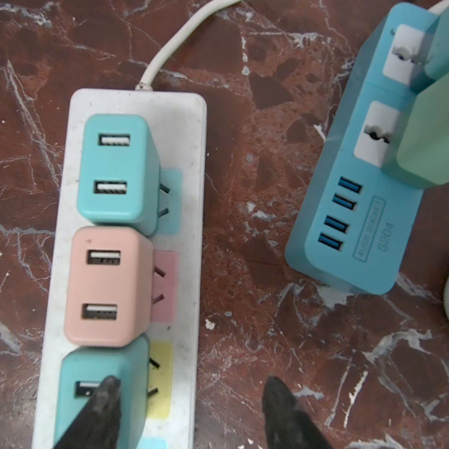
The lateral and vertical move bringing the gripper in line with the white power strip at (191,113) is 0 in to the right and 3 in up.
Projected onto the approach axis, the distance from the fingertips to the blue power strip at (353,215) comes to 3 in.
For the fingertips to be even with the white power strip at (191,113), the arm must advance 4 in.
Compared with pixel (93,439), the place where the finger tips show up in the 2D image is higher.
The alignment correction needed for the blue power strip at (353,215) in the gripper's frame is 4 in to the right and 1 in up.
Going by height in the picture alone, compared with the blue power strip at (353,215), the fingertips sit lower.
